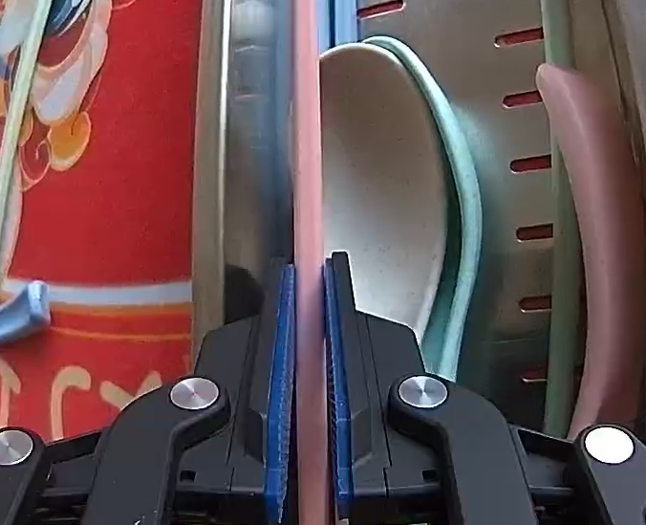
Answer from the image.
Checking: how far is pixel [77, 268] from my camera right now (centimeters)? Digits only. 20
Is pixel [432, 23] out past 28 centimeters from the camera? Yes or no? no
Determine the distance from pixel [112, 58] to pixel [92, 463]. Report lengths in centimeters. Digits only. 17
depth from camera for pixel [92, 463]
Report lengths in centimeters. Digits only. 8
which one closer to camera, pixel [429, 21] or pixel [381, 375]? pixel [381, 375]
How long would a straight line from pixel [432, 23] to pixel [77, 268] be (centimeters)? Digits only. 14
